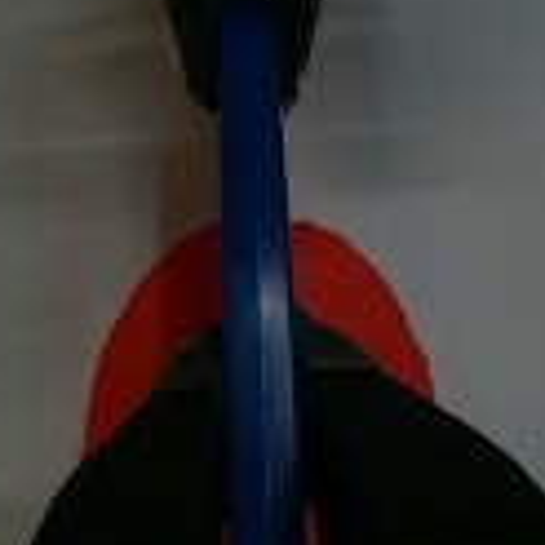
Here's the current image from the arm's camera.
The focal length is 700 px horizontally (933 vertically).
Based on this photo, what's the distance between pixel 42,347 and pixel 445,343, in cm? Approximately 12.1cm.
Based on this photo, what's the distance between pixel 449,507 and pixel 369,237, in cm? Approximately 14.1cm.
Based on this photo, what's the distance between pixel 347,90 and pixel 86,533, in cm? Approximately 18.2cm.
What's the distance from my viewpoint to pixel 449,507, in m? 0.081m.
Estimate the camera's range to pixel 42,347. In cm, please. Around 21.2cm.
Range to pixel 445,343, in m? Estimated at 0.202m.
